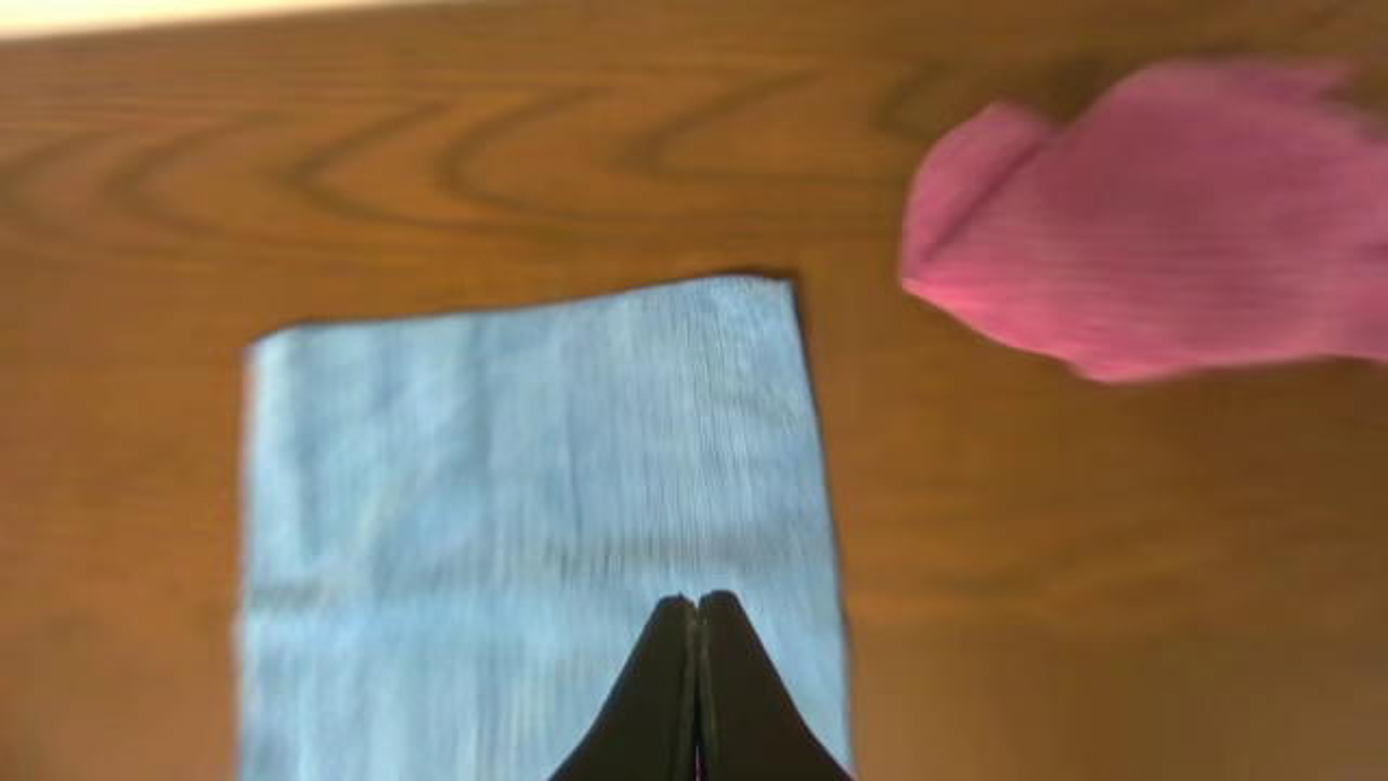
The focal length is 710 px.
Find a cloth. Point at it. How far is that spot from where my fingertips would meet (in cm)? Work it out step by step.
Where the fingertips would meet: pixel (686, 646), depth ~ 9.5 cm
Cloth: pixel (532, 467), depth ~ 36.4 cm
Ahead = object depth - fingertip depth = 36.4 - 9.5 = 26.9 cm
Right of the fingertips ~ -8.0 cm
Down from the fingertips ~ 0.6 cm
Total distance = sqrt(ahead**2 + right**2 + down**2) = sqrt(26.9**2 + (-8.0)**2 + 0.6**2) = 28.1 cm
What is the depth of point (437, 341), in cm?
37.8
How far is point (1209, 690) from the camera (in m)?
0.32
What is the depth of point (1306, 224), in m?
0.30
